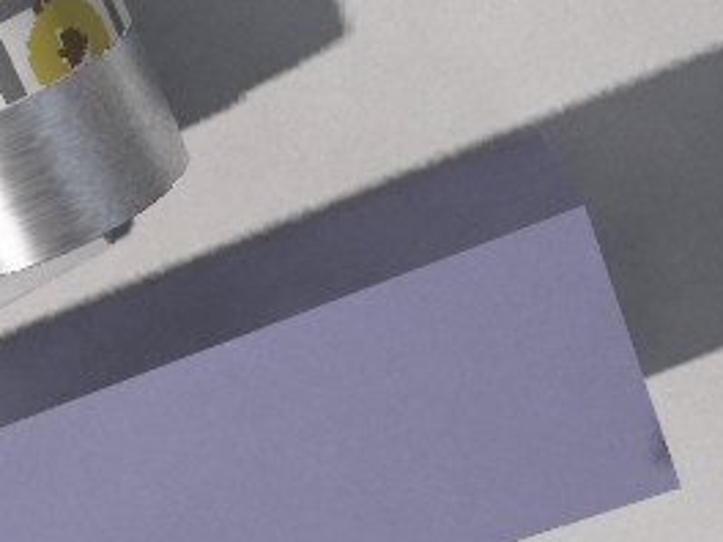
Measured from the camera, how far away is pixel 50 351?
14.6cm

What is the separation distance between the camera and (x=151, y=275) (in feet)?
0.497

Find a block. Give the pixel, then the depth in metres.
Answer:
(256, 436), 0.136 metres

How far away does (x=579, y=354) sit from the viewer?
135 millimetres

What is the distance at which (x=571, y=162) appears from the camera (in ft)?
0.494
